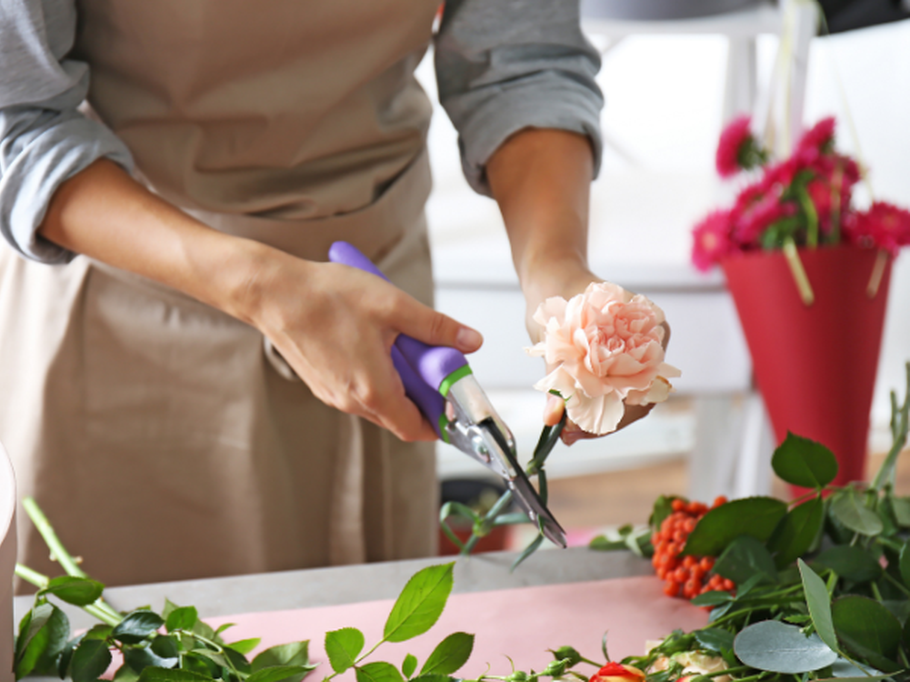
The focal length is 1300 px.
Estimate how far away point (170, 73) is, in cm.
78.3
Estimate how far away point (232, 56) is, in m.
0.785
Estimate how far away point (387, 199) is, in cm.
86.9
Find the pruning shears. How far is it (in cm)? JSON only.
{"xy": [460, 408], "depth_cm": 64.2}
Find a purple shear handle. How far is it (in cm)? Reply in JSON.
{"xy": [411, 350], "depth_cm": 67.1}
